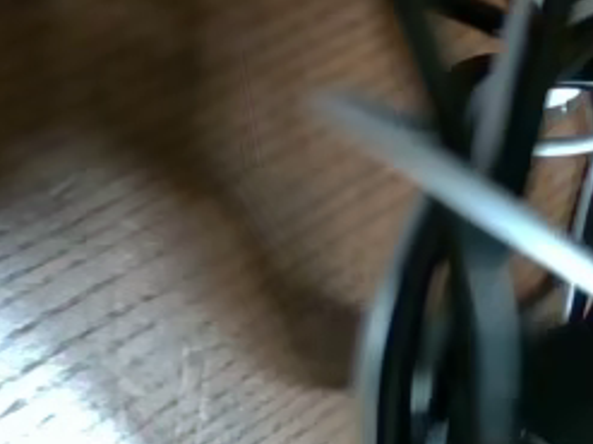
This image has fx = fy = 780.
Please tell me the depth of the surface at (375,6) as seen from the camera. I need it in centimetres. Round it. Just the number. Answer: 14
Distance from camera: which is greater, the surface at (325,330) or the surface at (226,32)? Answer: surface at (325,330)
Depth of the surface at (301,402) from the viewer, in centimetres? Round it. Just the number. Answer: 16
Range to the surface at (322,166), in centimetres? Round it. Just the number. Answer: 14
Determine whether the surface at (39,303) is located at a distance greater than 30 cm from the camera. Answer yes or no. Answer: No
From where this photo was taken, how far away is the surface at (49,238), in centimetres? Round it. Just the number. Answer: 12
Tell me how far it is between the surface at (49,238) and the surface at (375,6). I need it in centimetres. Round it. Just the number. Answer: 7
